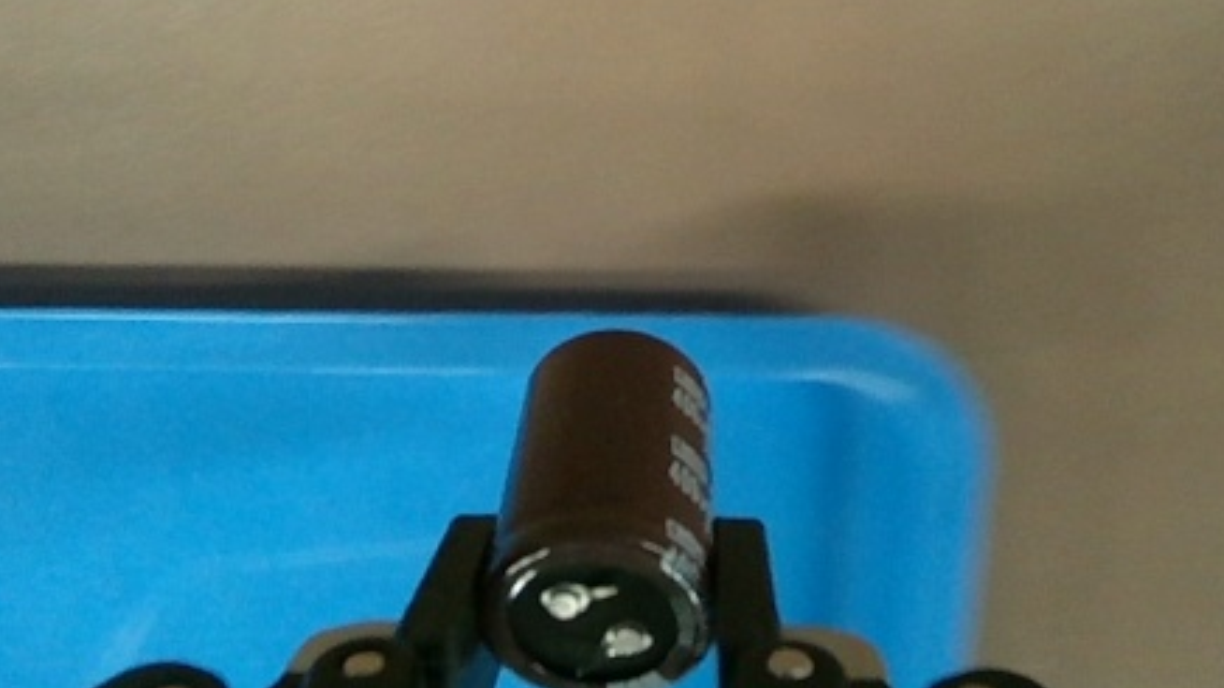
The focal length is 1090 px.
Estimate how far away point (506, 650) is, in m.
0.139
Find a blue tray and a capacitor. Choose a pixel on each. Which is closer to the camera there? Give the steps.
Blue tray: at (23, 504), depth ≈ 27.2 cm
Capacitor: at (596, 591), depth ≈ 13.4 cm
Comparison: 13.4 < 27.2
Answer: capacitor
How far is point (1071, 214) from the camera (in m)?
0.258
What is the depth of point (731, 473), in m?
0.273
